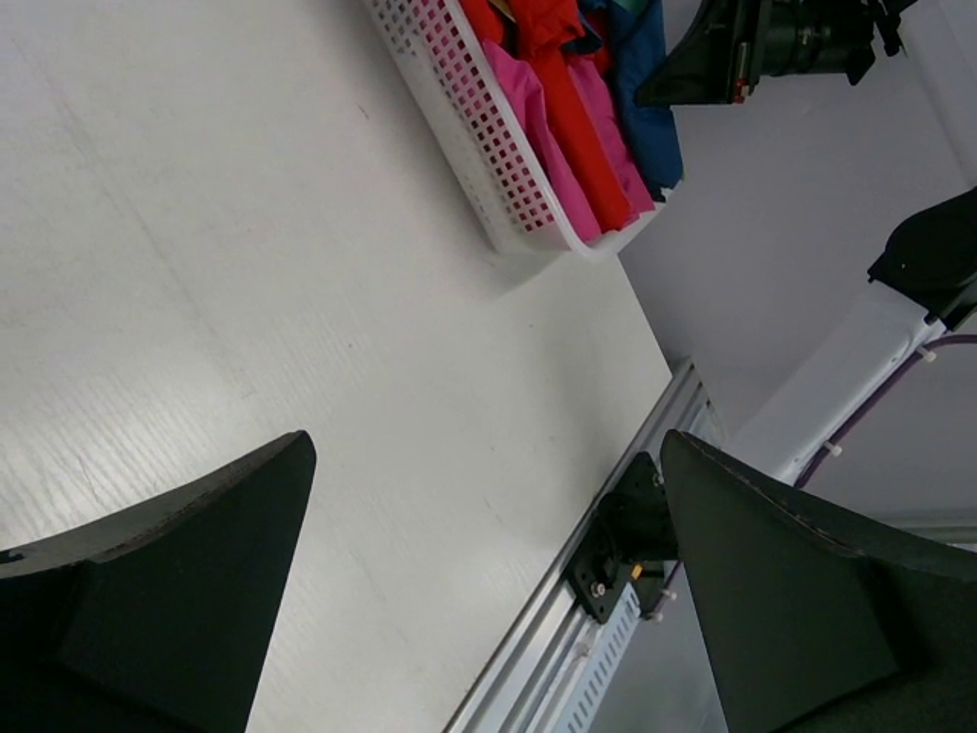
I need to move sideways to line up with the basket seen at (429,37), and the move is 49mm left.
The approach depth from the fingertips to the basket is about 428mm.
